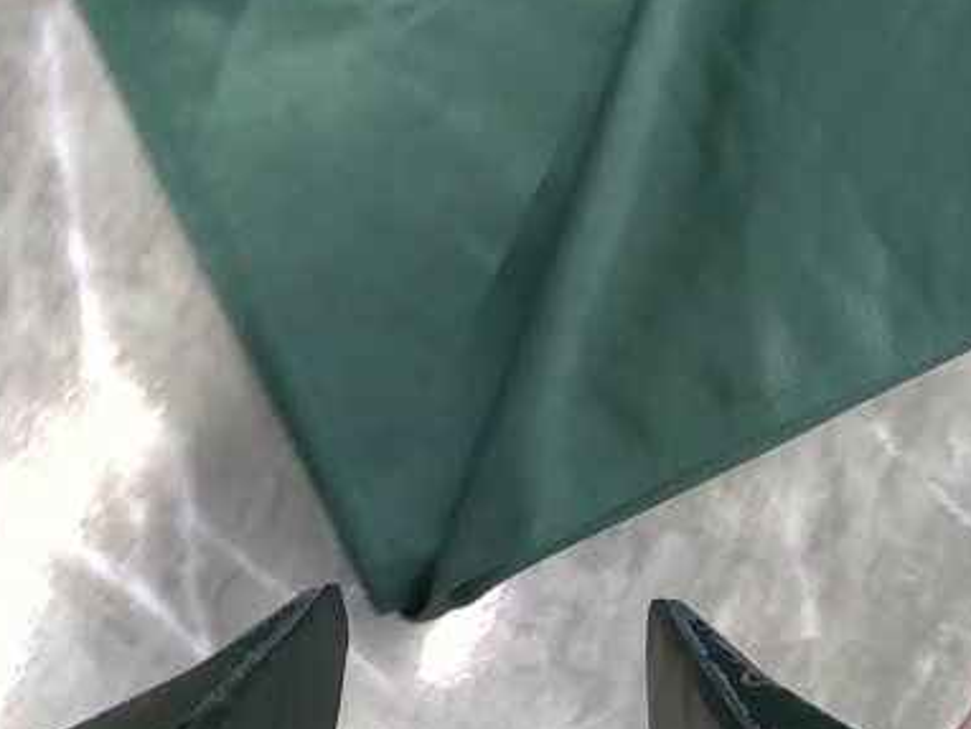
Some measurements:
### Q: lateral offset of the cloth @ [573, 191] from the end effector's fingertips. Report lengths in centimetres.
right by 1.3

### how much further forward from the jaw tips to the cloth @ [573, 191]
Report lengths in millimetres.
114

